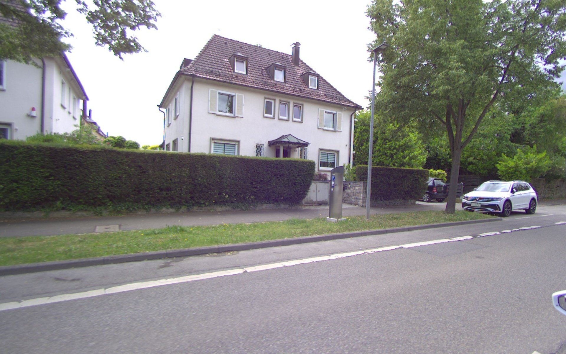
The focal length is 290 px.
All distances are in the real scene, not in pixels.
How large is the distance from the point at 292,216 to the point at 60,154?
22.7 ft

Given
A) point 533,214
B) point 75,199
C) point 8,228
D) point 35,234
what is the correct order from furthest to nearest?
point 533,214 → point 75,199 → point 8,228 → point 35,234

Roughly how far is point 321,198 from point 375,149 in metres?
13.2

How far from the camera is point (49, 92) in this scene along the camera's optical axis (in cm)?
1381

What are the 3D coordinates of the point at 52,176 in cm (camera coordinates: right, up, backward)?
(-673, 6, -841)

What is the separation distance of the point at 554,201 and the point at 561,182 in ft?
30.0

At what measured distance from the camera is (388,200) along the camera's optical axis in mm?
15212

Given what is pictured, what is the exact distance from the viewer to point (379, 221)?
29.6ft

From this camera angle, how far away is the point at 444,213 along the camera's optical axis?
39.7 feet

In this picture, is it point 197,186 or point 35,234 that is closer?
point 35,234

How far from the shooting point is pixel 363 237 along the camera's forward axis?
300 inches

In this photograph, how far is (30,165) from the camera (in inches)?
312

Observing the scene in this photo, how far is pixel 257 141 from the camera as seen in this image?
19062 millimetres

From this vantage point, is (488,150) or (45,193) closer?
(45,193)

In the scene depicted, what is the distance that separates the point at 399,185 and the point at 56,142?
14393 mm

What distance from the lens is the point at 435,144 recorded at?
27284mm

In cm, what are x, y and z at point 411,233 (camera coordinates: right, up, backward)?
(362, -148, -832)

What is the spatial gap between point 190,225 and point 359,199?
879cm

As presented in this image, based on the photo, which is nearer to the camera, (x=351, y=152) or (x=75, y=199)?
(x=75, y=199)

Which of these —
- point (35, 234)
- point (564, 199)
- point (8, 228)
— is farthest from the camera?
point (564, 199)

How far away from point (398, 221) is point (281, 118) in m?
12.3

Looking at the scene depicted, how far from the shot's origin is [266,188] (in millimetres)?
11520

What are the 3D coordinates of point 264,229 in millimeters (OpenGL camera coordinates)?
(-556, -1310, -7874)
